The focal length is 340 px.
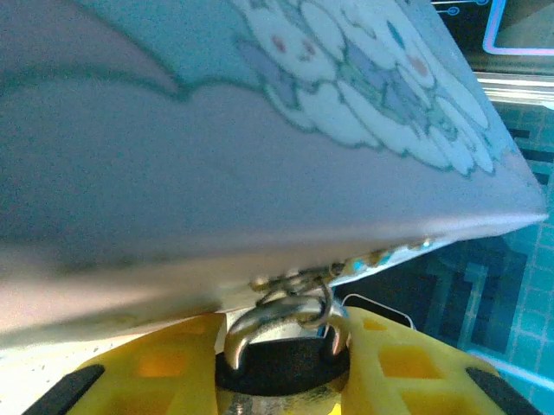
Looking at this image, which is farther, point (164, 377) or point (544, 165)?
point (544, 165)

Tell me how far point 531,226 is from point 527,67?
29.1 centimetres

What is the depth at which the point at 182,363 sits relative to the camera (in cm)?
6.9

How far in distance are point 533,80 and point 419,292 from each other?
1.462ft

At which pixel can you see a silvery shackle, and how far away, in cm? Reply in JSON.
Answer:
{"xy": [275, 313], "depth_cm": 6.1}

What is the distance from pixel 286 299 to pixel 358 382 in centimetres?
2.1

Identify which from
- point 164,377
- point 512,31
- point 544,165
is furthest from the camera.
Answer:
point 544,165

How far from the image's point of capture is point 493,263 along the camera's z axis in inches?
23.42

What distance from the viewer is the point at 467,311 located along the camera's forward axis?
591mm

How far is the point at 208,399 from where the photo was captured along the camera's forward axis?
0.061m

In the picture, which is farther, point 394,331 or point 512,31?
point 512,31

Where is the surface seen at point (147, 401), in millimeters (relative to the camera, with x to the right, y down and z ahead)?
(-23, 35, 59)

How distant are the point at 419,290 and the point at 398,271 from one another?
1.92 inches

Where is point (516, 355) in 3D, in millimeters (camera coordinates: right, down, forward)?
(394, 245, 549)

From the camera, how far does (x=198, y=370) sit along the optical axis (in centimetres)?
6.2

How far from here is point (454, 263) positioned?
2.027 feet

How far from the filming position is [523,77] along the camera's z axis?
62.1 centimetres

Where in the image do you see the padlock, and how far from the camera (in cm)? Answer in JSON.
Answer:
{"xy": [280, 367], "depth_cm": 7.2}

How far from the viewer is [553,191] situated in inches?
23.19

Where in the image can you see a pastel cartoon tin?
(260, 156)
